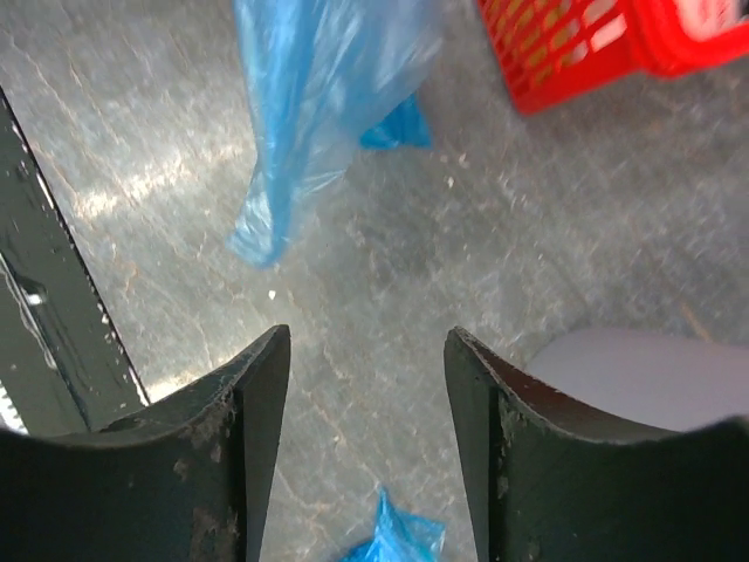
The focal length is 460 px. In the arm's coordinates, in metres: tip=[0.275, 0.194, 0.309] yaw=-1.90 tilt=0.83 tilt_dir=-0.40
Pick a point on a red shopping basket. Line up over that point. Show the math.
Red shopping basket: pixel (559, 49)
Where the gripper would land: (345, 284)
Error right in the image: about 0.148 m
Error up in the image: about 0.169 m
Image right, in the arm's axes = (cos(yaw), sin(yaw)) = (cos(-1.90), sin(-1.90)) = (-0.323, -0.946)
Image up, in the arm's axes = (-sin(yaw), cos(yaw)) = (0.946, -0.323)
Move = error right * image right + error up * image up = 0.148 * (-0.323, -0.946) + 0.169 * (0.946, -0.323) = (0.112, -0.195) m
New position = tip + move = (0.275, 0.194) + (0.112, -0.195) = (0.387, -0.001) m
Length of the move = sqrt(0.112^2 + (-0.195)^2) = 0.225 m
Already lined up (within 0.02 m)? 0.225 >= 0.02, so no
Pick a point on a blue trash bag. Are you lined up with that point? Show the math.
Blue trash bag: pixel (406, 537)
Where the gripper would land: (345, 284)
Error right in the image: about 0.057 m
Error up in the image: about -0.254 m
Image right, in the arm's axes = (cos(yaw), sin(yaw)) = (cos(-1.90), sin(-1.90)) = (-0.323, -0.946)
Image up, in the arm's axes = (-sin(yaw), cos(yaw)) = (0.946, -0.323)
Move = error right * image right + error up * image up = 0.057 * (-0.323, -0.946) + (-0.254) * (0.946, -0.323) = (-0.259, 0.028) m
New position = tip + move = (0.275, 0.194) + (-0.259, 0.028) = (0.016, 0.222) m
Length of the move = sqrt((-0.259)^2 + 0.028^2) = 0.261 m
Lined up (within 0.02 m)? 0.261 >= 0.02, so no
